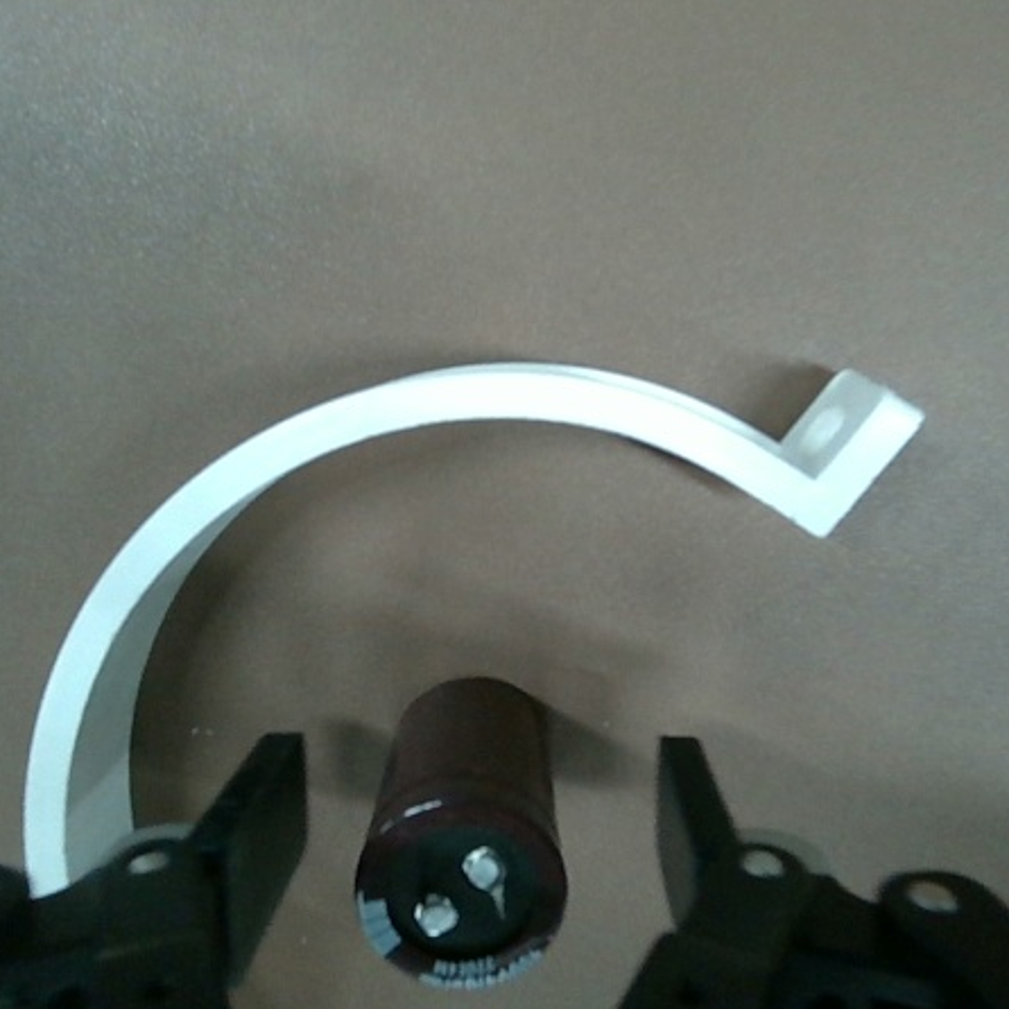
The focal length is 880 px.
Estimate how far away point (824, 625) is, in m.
0.16
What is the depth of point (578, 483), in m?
0.16
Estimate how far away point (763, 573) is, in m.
0.16
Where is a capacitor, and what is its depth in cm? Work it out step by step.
Location: (460, 872)
Endpoints: (365, 845), (554, 823)
Apparent span = √((554 − 365)² + (845 − 823)²) = 190 px
True span ≈ 2.7 cm
Distance = focal length × true span ÷ apparent span = 880 × 2.7 ÷ 190 = 12.5 cm
